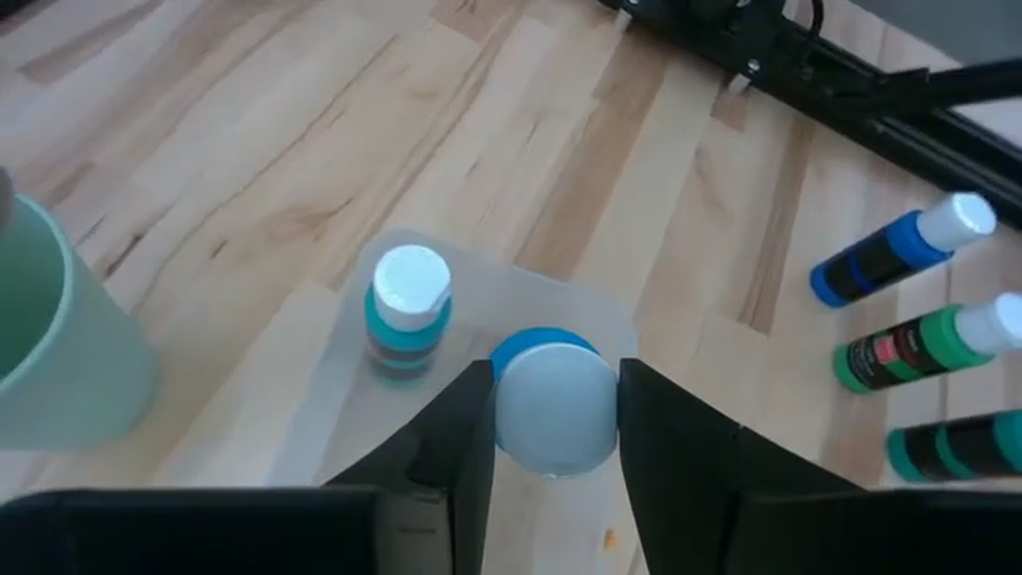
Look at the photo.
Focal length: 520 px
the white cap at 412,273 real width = 1 inch
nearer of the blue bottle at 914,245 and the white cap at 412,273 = the white cap
